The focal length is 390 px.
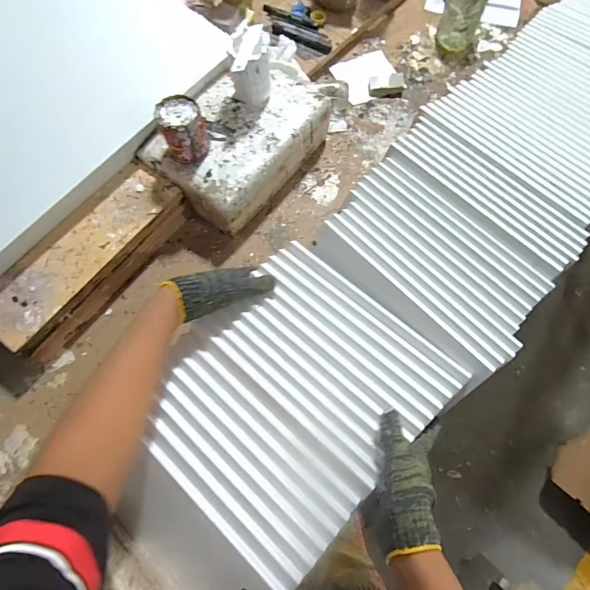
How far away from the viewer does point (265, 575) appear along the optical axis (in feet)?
1.37

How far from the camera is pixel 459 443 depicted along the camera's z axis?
4.240 ft

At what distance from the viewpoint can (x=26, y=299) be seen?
55.3 cm

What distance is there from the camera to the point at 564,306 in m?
1.61

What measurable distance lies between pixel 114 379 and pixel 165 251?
332mm

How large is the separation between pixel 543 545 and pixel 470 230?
1.16 m

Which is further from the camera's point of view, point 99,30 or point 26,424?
point 99,30

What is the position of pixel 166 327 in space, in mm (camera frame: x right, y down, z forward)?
(-146, 37, 439)

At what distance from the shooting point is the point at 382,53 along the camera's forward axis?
85.9cm

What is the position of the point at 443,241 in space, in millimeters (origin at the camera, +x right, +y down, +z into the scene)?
(213, -76, 553)

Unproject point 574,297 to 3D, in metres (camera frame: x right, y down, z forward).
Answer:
(1.144, 0.010, 1.581)

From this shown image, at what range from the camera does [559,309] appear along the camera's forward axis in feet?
5.30

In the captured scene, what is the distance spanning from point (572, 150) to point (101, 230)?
73.6 centimetres

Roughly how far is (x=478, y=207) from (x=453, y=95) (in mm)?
215

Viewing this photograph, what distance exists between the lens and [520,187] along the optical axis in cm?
56.9

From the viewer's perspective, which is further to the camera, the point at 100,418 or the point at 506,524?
the point at 506,524

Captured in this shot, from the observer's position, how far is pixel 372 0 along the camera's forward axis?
0.88 m

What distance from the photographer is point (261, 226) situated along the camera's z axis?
0.69 m

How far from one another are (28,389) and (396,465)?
0.53 meters

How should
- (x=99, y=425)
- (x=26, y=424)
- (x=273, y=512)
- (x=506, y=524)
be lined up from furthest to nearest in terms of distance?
1. (x=506, y=524)
2. (x=26, y=424)
3. (x=273, y=512)
4. (x=99, y=425)

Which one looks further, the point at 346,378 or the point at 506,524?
the point at 506,524

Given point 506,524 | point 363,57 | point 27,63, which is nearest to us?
point 27,63

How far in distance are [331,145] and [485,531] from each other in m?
1.24
